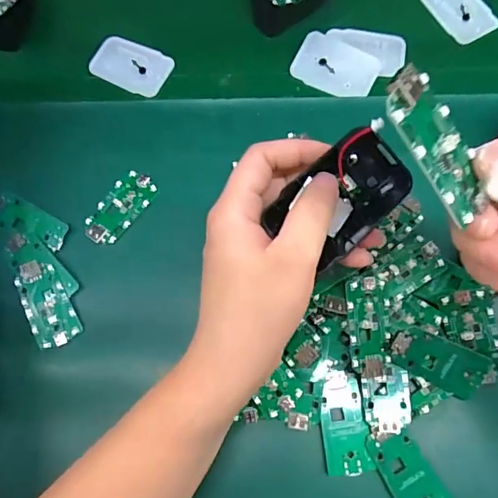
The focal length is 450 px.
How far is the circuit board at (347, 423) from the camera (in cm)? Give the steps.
Edges: (335, 372), (352, 476)
Physical size: about 7.0 cm
Size in the image = sqrt((352 - 335)^2 + (476 - 372)^2) = 105 px
Distance from the camera = focal length * physical size / size in the image = 450 * 7.0 / 105 = 30.0 cm
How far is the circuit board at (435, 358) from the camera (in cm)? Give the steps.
Edges: (392, 339), (480, 383)
Physical size: about 6.5 cm
Size in the image = sqrt((480 - 392)^2 + (383 - 339)^2) = 98 px
Distance from the camera = focal length * physical size / size in the image = 450 * 6.5 / 98 = 29.8 cm
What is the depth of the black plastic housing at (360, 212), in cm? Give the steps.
Edges: (270, 238), (383, 141)
Physical size: about 7.5 cm
Size in the image = sqrt((383 - 270)^2 + (238 - 141)^2) = 149 px
Distance from the camera = focal length * physical size / size in the image = 450 * 7.5 / 149 = 22.7 cm
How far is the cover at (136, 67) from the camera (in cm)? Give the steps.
Edges: (97, 50), (165, 81)
Physical size: about 6.6 cm
Size in the image = sqrt((165 - 97)^2 + (81 - 50)^2) = 75 px
Distance from the camera = focal length * physical size / size in the image = 450 * 6.6 / 75 = 39.6 cm
